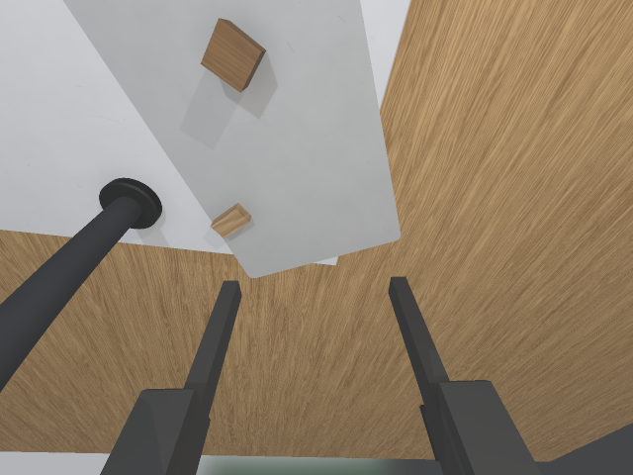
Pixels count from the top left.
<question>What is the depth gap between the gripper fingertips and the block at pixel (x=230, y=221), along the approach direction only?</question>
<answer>0.299 m.</answer>
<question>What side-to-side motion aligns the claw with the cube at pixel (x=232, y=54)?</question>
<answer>Left by 0.088 m.</answer>
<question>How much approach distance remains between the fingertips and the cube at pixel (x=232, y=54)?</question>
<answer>0.262 m.</answer>
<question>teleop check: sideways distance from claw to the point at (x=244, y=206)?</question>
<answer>Left by 0.119 m.</answer>
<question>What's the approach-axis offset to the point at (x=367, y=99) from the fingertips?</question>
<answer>0.316 m.</answer>
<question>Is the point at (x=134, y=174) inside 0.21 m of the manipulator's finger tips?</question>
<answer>No.</answer>
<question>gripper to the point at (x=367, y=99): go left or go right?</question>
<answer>Right.</answer>
